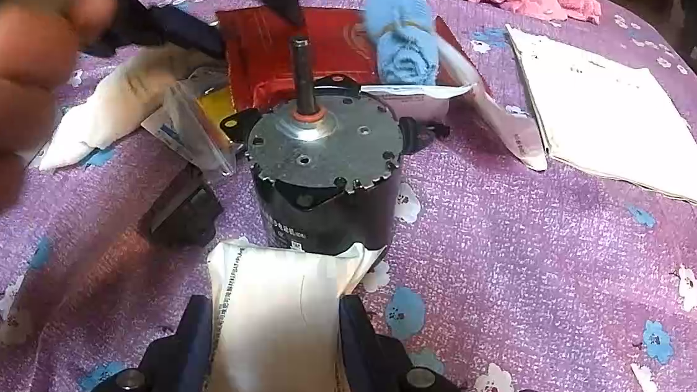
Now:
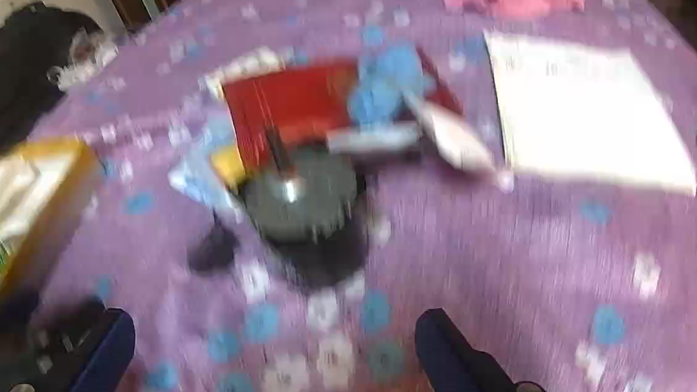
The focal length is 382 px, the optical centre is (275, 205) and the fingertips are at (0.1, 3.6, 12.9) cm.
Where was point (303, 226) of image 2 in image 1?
[332, 178]
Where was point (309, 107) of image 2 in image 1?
[322, 60]
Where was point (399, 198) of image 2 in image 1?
[429, 174]
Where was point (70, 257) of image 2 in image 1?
[4, 211]
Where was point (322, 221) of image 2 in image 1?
[358, 176]
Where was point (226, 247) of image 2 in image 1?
[203, 215]
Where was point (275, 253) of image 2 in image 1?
[275, 223]
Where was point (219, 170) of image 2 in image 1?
[206, 117]
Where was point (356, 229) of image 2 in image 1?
[386, 200]
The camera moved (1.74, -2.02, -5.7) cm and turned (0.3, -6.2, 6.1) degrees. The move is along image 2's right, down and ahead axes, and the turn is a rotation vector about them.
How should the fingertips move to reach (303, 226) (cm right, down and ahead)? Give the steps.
In image 1: (332, 178)
Lens distortion: small
Corrected for the turn = (332, 178) rotated by (-0.3, 6.2, -6.1) degrees = (372, 171)
Parallax in x = 372 - 303 = 69 px
Pixels from centre = 372 - 275 = 97 px
Depth = (focal length * move right - pixels from centre * move ahead) / parallax = (382 * 1.74 - 97 * (-5.7)) / 69 = (664.68 - (-552.9)) / 69 = 1217.58 / 69 = 17.6 cm
Right of the camera = (x - centre x) * depth / focal length = (303 - 275) * 17.6 / 382 = 1.3 cm
Down from the camera = (y - centre y) * depth / focal length = (226 - 205) * 17.6 / 382 = 1.0 cm
Offset = (right, down, depth) - fingertips = (1.3, 1.0, 17.6) - (0.1, 3.6, 12.9) = (1.2, -2.6, 4.7) cm
Would the fingertips close on that exact spot? no
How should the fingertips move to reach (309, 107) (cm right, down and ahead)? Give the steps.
In image 1: (322, 60)
Lens distortion: too large to triangulate
Depth by eye ~ 24.7 cm
Right of the camera ~ 2.3 cm
Down from the camera ~ -6.5 cm
Offset = (right, down, depth) - fingertips = (2.3, -6.5, 24.7) - (0.1, 3.6, 12.9) = (2.2, -10.1, 11.8) cm
Would the fingertips close on that exact spot? no
